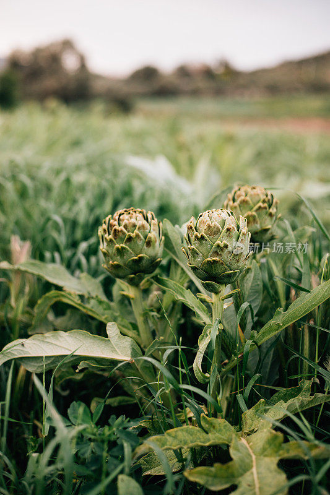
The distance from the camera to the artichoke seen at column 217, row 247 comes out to 55.8 cm.
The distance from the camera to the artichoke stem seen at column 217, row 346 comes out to 60.4 cm.
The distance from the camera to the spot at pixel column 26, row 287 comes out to 90.0 cm.
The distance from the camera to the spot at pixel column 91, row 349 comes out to 63.3 cm.
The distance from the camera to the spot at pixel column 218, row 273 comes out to 56.5 cm.
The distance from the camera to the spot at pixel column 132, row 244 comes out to 63.0 cm.
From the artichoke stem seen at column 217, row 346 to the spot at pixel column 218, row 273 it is 10.7 cm.
